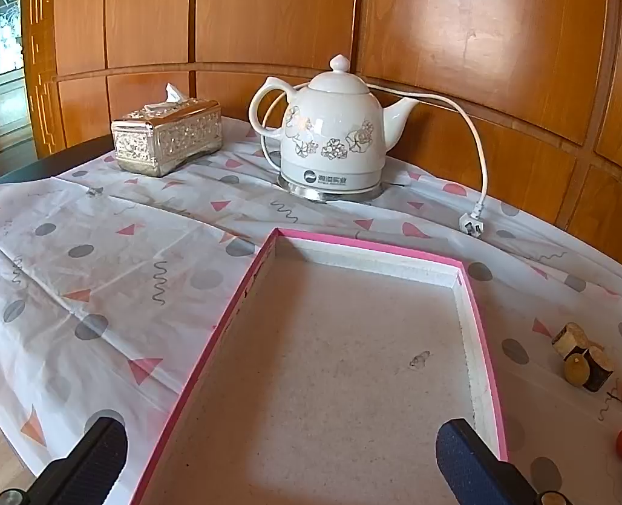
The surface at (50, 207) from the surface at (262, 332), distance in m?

about 0.41 m

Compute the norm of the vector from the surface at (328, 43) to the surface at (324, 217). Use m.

about 0.33 m

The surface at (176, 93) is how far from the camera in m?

about 0.57 m

